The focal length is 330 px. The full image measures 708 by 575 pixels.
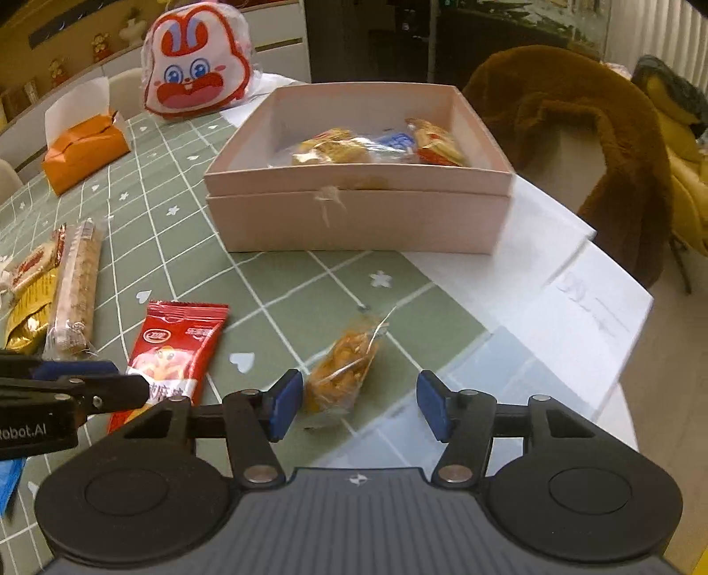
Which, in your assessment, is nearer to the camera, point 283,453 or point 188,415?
point 188,415

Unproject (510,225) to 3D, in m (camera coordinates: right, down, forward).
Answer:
(0.122, -0.059, 0.241)

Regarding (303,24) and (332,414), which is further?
(303,24)

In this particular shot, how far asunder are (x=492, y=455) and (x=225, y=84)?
0.581 meters

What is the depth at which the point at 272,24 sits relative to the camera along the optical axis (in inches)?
38.22

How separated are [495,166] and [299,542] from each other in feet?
0.746

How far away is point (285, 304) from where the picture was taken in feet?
0.658

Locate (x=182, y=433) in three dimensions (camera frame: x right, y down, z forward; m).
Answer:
(-0.043, 0.033, 0.068)

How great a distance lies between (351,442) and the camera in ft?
0.490

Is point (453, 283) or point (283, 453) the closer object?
point (283, 453)

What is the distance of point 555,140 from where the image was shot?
461 mm

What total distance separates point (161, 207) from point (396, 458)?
308mm

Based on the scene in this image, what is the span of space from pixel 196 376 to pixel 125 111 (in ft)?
3.373

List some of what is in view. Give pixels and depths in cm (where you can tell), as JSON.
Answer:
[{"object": "red cartoon rabbit", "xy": [197, 61], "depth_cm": 37.6}, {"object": "brown fuzzy cover", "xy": [636, 147]}, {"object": "green checked tabletop", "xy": [186, 230], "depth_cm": 25.5}, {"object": "long clear-wrapped biscuit roll", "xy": [75, 288]}, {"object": "gold packet", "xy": [26, 319]}, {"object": "pink box", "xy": [354, 217], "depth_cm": 20.3}]

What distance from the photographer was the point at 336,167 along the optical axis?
177mm

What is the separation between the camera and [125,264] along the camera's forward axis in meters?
0.235

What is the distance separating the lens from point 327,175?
18.1cm

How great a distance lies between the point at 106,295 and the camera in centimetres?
21.4
